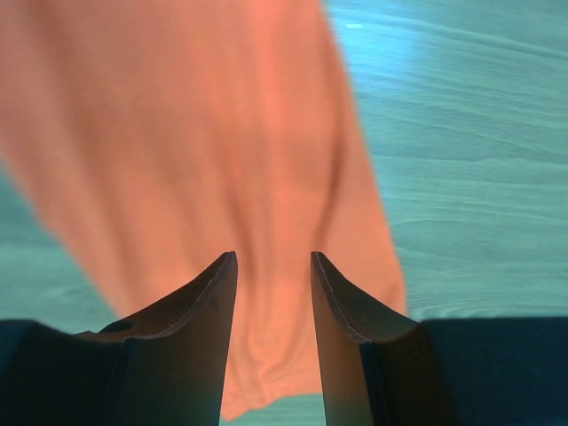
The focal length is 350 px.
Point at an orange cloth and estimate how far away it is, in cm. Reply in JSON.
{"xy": [178, 132], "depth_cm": 19.7}
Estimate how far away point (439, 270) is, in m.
0.261
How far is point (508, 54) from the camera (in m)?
0.198
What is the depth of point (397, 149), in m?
0.216
